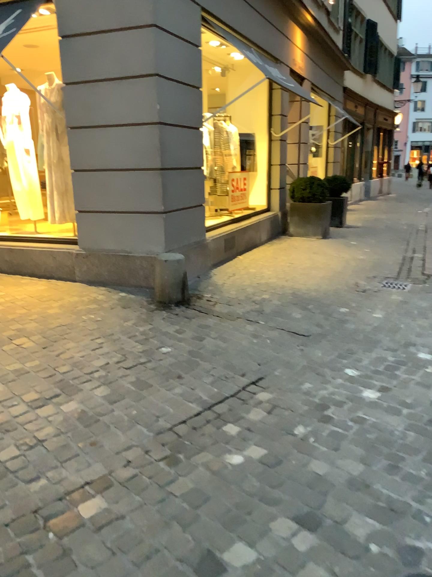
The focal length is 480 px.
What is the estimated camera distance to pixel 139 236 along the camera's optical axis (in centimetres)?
474

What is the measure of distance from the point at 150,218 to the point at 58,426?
2.64m

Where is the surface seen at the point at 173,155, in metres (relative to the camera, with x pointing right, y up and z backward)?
(-0.41, 1.24, -4.67)

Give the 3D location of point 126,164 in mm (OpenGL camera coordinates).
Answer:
(-856, 1129, -4578)

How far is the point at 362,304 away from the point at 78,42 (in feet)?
11.7

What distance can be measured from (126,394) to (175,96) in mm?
3040

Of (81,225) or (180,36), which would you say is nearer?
(180,36)

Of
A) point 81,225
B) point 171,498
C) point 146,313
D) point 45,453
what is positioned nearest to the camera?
point 171,498

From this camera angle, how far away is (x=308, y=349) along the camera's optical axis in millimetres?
3385

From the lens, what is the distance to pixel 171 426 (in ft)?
7.97

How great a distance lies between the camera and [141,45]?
4.30m

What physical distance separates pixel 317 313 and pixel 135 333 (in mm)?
1580

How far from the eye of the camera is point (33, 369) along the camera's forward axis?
302 cm

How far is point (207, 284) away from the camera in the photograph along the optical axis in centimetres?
497

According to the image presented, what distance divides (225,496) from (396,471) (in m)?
0.73

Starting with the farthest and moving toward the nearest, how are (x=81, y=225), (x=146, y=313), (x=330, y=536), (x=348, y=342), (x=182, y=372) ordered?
(x=81, y=225)
(x=146, y=313)
(x=348, y=342)
(x=182, y=372)
(x=330, y=536)

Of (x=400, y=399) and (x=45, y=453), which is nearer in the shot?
(x=45, y=453)

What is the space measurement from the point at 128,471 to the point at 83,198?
3.38m

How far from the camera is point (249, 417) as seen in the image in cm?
250

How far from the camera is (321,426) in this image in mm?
2377

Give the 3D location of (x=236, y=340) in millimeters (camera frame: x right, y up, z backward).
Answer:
(159, -435, -3564)

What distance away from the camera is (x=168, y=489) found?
193cm

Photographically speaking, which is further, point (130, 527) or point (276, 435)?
point (276, 435)
